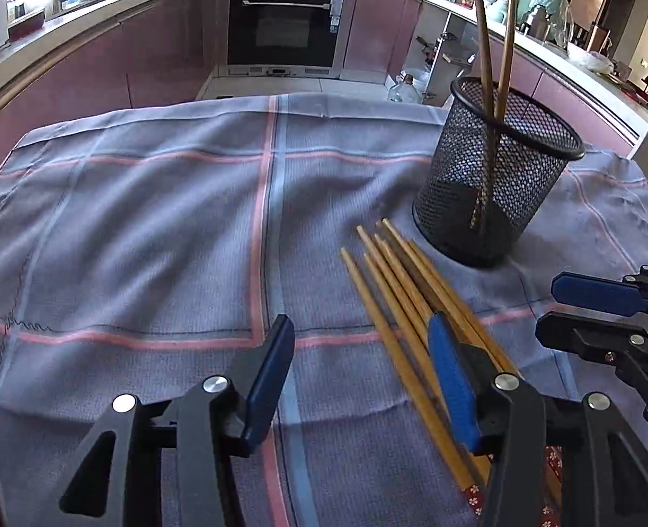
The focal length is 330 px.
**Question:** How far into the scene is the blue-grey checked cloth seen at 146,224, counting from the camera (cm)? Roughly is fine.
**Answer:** Looks like 18 cm.

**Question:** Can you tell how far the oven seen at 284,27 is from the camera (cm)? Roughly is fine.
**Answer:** 175 cm from the camera.

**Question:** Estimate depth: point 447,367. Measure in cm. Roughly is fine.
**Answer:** The depth is 9 cm.

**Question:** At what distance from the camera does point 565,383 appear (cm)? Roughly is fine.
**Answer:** It's about 15 cm away.

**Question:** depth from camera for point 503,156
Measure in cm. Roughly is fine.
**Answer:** About 14 cm.

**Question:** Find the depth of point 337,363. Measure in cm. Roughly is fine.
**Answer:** It's about 15 cm away.

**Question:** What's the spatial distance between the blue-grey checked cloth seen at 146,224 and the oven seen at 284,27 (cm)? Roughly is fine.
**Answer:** About 219 cm, straight-line.

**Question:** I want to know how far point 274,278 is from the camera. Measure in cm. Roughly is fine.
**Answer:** I'd estimate 17 cm.

